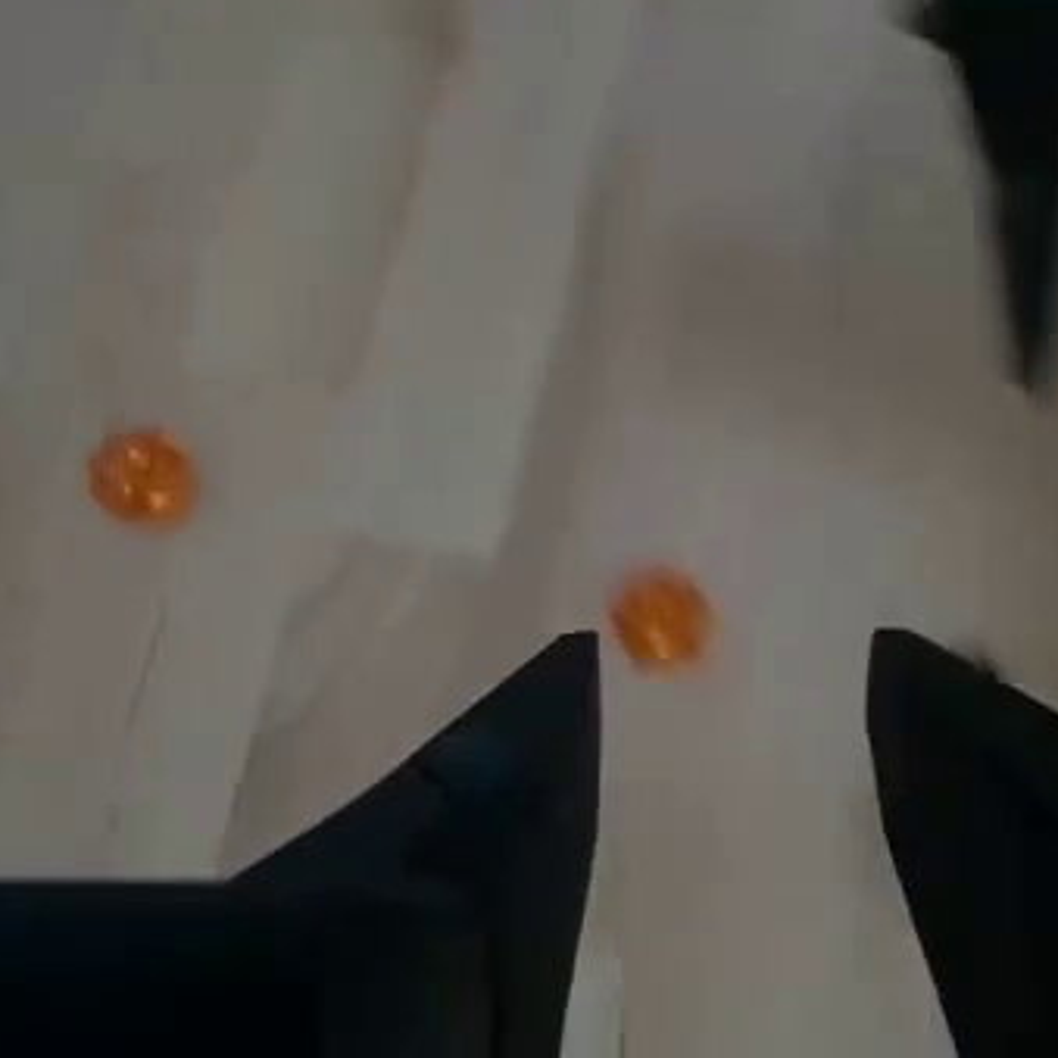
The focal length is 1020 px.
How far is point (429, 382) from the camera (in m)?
0.252
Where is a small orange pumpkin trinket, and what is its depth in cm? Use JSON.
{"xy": [142, 466], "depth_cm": 24.8}
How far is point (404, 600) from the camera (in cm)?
24.0
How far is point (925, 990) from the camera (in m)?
0.218
